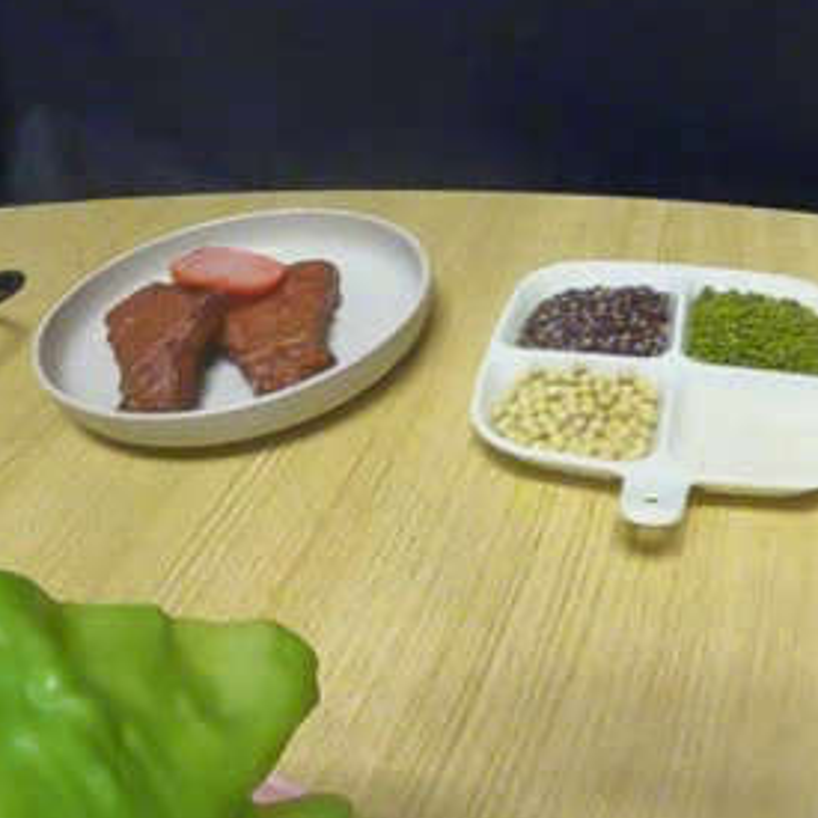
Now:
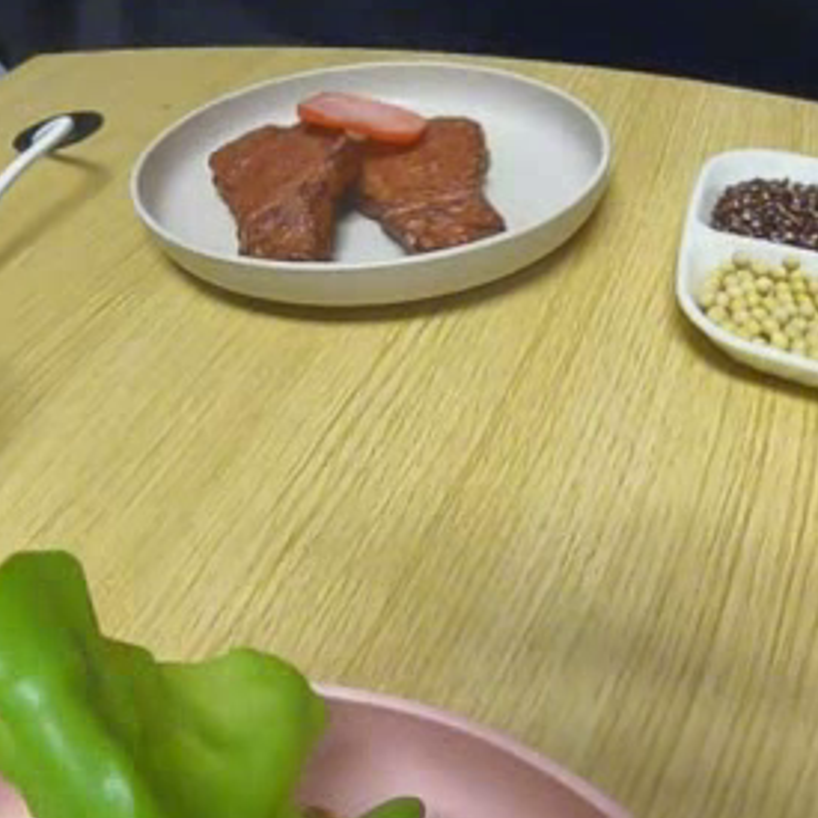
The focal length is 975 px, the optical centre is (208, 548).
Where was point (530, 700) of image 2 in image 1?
[321, 761]
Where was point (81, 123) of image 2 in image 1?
[5, 283]
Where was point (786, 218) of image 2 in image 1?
[588, 324]
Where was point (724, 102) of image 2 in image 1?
[563, 213]
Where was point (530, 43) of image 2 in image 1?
[405, 161]
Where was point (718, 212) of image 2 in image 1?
[525, 328]
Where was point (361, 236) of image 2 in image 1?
[223, 381]
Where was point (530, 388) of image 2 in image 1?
[347, 502]
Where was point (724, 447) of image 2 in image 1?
[504, 538]
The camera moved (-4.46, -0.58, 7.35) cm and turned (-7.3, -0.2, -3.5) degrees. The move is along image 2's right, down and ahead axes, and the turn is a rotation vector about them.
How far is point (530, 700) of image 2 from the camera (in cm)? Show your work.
Same point in image 1: (321, 761)
Lens distortion: too large to triangulate
Estimated depth ~ 22.1 cm
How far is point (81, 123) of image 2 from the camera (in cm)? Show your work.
Same point in image 1: (5, 283)
Lens distortion: too large to triangulate
Estimated depth ~ 53.7 cm
